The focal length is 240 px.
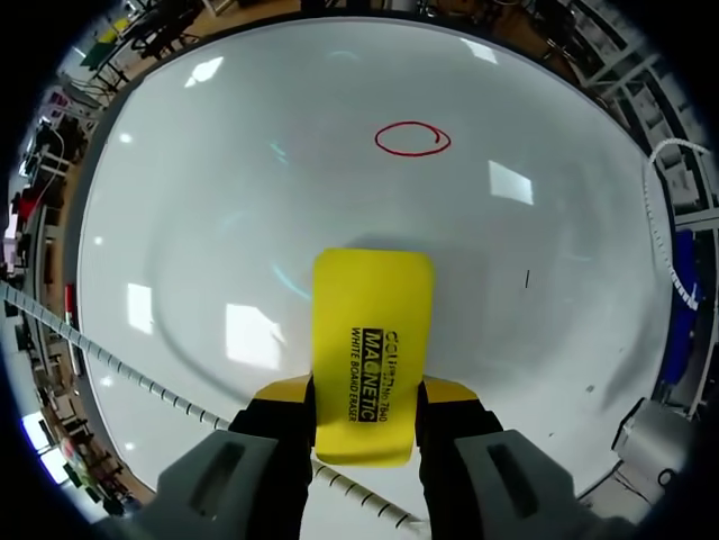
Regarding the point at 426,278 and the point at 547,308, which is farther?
the point at 547,308

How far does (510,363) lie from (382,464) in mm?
96

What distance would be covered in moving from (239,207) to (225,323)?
68 mm

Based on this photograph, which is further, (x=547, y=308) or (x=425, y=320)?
(x=547, y=308)

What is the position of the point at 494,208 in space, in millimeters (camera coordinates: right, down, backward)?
(77, -40, -122)

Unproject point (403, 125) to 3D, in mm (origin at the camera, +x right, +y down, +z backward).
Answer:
(23, -91, -123)

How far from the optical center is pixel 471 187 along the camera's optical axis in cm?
12.2

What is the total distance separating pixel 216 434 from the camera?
0.048m

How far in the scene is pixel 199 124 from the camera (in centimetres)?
12.3

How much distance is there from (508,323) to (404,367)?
77 mm

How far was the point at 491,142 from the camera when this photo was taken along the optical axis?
0.123 meters

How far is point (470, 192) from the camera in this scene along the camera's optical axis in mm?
122

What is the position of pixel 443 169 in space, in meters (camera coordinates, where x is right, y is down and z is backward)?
(0.045, -0.061, -0.122)

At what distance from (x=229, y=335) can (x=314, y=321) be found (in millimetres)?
70

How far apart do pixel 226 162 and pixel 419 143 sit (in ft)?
0.402

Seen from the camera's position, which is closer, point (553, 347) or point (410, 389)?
point (410, 389)

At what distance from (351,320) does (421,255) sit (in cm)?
3.7

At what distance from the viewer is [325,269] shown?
0.089m

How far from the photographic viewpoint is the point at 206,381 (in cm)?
11.8

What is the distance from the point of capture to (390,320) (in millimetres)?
88

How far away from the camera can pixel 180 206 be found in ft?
0.397
